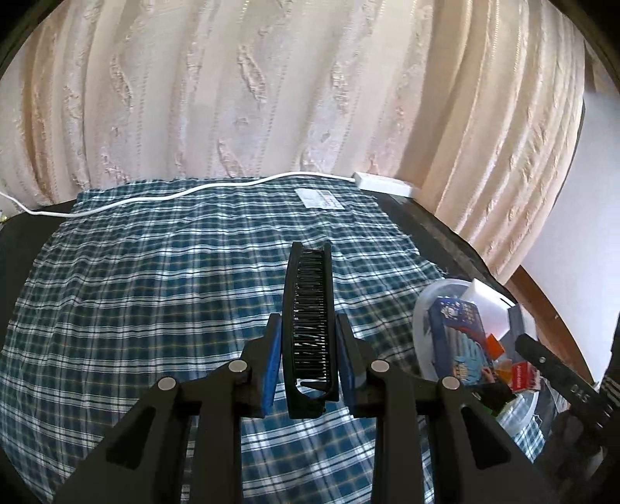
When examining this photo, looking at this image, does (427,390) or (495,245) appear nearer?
(427,390)

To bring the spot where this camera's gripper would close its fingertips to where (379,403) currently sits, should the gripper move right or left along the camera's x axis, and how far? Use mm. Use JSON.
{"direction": "right", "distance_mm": 24}

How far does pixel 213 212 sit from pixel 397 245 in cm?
30.7

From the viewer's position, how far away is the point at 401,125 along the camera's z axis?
0.476 m

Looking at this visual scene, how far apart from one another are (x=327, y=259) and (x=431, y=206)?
520 millimetres

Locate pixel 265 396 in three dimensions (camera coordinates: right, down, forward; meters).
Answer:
(-0.013, 0.046, 0.069)

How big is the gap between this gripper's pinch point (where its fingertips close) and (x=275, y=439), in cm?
10.8

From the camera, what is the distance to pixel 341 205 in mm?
449

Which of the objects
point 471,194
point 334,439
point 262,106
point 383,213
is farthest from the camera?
point 471,194

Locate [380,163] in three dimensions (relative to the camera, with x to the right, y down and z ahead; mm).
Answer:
(189, -241, 544)

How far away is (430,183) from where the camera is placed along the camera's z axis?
528 millimetres

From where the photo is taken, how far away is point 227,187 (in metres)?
0.427

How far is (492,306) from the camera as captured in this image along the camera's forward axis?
8.97 inches

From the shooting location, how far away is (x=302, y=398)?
9.0 cm

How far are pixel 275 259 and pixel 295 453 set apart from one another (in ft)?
0.731

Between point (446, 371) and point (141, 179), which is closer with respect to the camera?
point (446, 371)

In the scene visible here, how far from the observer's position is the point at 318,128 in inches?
16.77

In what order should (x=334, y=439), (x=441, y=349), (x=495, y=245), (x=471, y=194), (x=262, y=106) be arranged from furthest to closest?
(x=495, y=245) > (x=471, y=194) > (x=262, y=106) > (x=441, y=349) > (x=334, y=439)

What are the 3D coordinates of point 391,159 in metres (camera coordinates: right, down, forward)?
(0.220, -0.254, 0.543)

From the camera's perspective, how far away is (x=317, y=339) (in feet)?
0.344

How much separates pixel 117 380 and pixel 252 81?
466 mm

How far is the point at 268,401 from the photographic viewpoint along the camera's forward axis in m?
0.069

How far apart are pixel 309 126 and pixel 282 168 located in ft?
0.360

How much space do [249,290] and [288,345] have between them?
0.161 m

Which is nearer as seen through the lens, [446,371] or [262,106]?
[446,371]

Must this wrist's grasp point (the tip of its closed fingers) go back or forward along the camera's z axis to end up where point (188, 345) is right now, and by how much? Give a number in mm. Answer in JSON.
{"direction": "forward", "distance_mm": 60}

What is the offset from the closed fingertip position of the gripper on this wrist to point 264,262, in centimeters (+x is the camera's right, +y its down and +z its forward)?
(-5.1, -3.0, 16.1)
